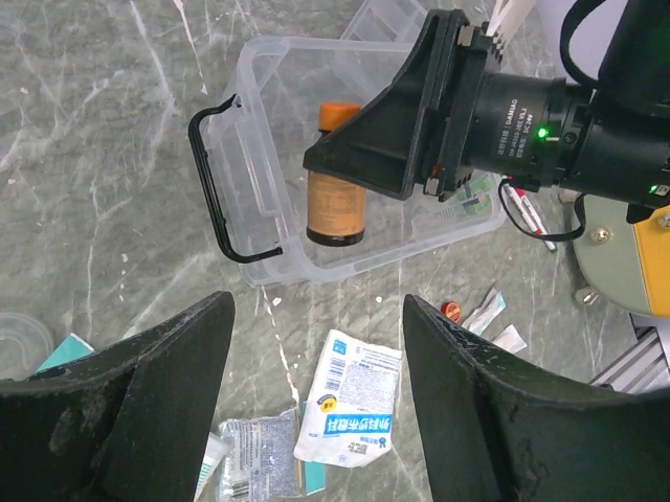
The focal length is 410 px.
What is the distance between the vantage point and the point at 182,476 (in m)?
0.108

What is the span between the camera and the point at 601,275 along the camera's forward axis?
1.792ft

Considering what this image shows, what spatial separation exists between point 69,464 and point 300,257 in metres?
0.192

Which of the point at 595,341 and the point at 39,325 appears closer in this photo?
the point at 39,325

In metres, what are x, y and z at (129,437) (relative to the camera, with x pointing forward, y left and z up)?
(0.080, 0.040, -0.036)

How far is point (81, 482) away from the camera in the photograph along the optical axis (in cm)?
6.6

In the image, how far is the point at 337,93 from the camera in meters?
0.433

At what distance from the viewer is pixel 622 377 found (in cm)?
62.7

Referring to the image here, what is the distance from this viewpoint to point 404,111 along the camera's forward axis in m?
0.239

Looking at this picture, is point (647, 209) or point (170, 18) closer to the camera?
point (647, 209)

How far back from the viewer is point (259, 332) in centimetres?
35.5

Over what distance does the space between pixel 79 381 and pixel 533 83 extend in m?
0.242

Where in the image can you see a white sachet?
(350, 403)

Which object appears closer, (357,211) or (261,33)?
(357,211)

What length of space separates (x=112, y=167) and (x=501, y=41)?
11.28 inches

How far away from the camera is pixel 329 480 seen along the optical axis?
36.6 cm

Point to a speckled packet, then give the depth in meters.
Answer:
[246, 450], 0.321 meters

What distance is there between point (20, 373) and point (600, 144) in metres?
0.374

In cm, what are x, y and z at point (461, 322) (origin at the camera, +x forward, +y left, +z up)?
(47.7, -14.8, -8.0)
